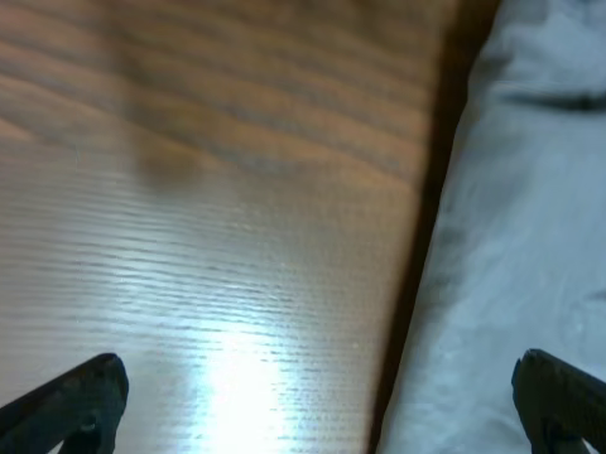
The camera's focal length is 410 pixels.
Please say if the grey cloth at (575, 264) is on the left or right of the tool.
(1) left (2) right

2

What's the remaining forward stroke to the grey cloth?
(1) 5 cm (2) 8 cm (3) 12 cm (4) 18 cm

3

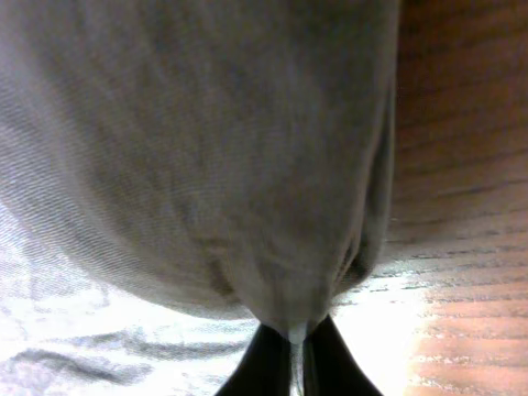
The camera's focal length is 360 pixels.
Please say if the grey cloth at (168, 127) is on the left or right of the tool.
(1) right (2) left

2

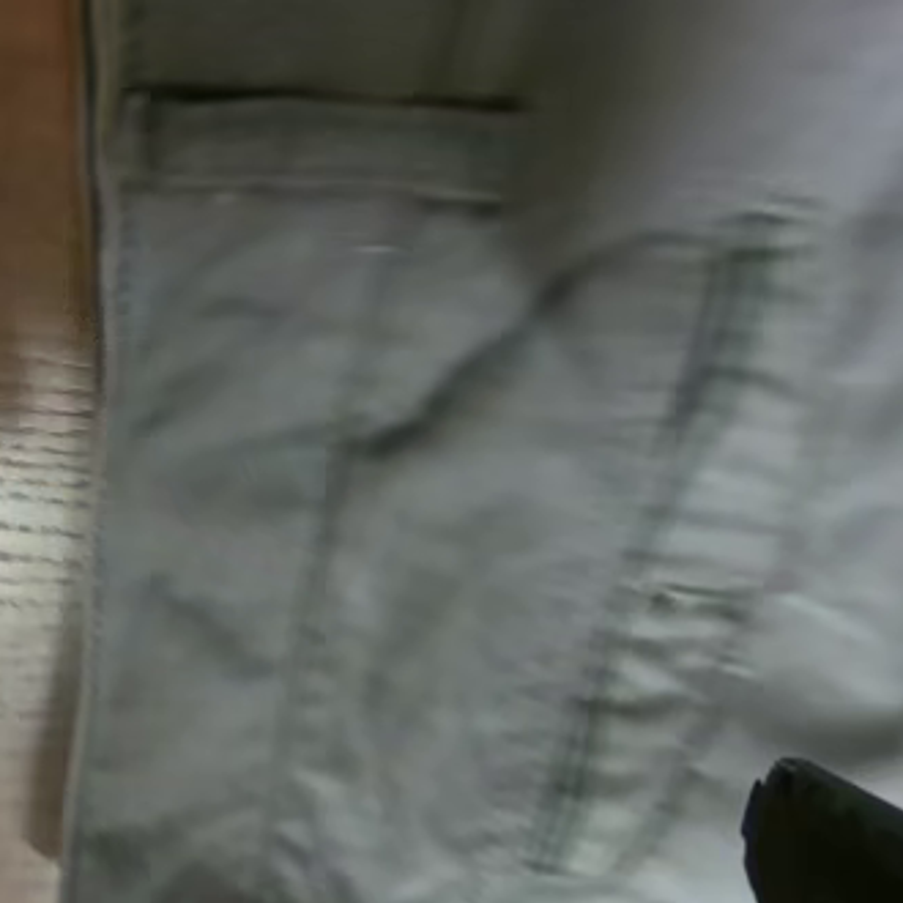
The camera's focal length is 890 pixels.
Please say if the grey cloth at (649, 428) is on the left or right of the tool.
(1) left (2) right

2

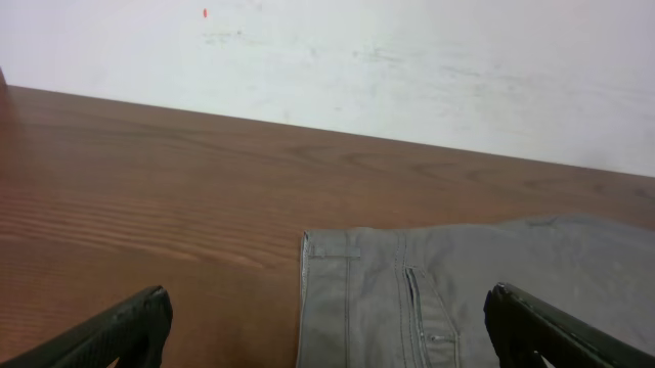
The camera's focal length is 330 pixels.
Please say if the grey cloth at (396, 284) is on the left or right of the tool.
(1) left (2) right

2

